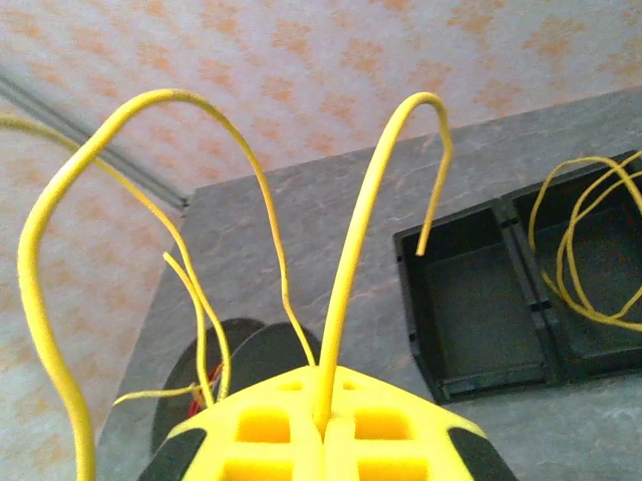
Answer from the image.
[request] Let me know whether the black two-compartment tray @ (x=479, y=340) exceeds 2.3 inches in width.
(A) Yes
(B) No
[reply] A
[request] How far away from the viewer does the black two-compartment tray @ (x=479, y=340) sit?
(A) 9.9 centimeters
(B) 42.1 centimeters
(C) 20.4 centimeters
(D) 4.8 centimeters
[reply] B
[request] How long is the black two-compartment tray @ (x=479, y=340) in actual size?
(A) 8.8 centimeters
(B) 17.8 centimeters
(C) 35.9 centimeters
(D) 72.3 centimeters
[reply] B
